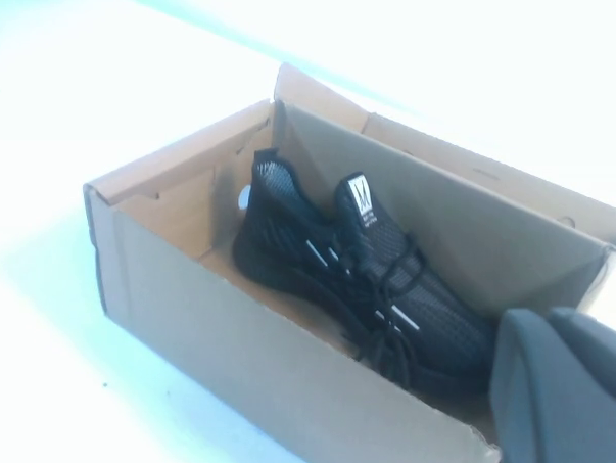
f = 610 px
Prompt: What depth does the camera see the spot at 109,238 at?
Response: approx. 43.5 centimetres

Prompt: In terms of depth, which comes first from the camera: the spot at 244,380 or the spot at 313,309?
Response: the spot at 244,380

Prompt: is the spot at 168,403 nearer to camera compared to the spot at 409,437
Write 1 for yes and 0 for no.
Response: 0

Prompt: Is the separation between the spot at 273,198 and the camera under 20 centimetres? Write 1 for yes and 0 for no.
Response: 0

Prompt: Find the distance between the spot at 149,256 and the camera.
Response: approx. 41.2 centimetres

